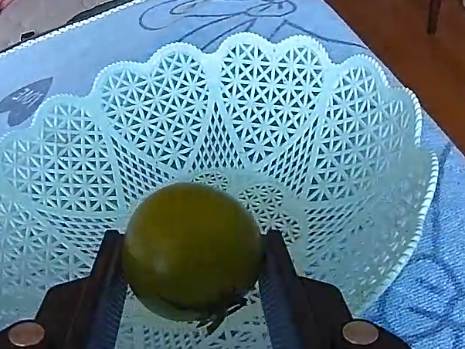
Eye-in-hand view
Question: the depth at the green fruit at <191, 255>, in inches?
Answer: about 4.1 inches

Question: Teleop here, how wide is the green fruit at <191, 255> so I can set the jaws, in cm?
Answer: about 3.3 centimetres

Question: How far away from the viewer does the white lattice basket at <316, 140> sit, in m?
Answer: about 0.244 metres

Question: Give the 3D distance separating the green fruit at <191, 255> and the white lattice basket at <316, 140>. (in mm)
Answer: about 156 millimetres

